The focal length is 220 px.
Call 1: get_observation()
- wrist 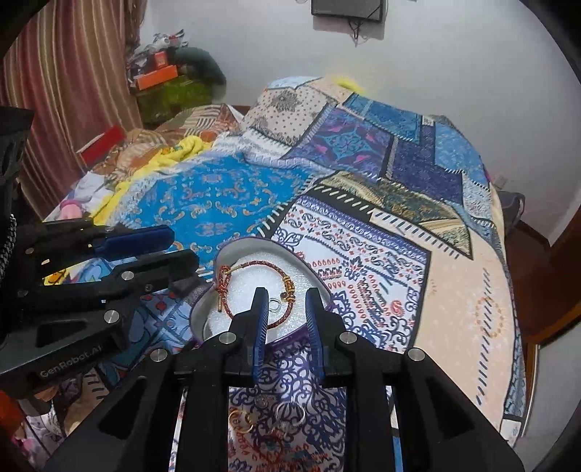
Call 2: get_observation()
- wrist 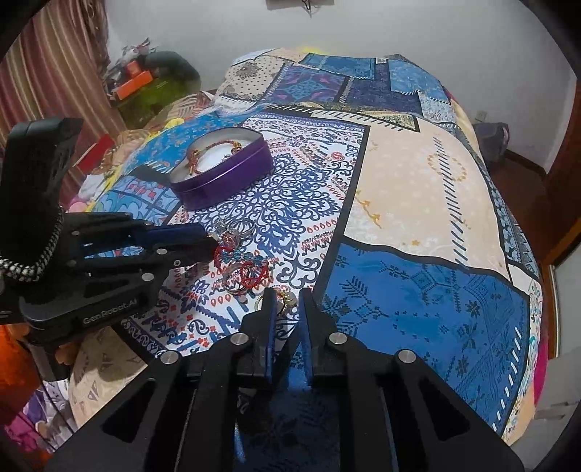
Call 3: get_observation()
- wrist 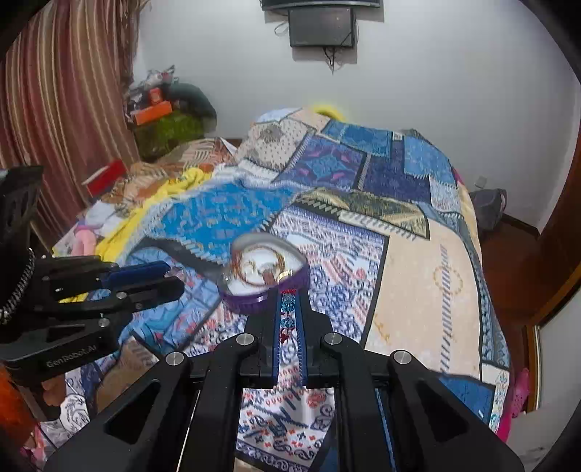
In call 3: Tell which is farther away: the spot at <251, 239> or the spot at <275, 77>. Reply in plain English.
The farther one is the spot at <275, 77>.
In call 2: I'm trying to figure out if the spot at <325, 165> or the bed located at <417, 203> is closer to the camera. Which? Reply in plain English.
The nearer one is the bed located at <417, 203>.
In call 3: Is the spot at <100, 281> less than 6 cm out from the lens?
Nope.
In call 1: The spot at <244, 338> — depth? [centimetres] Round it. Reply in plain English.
Maybe 8 cm.
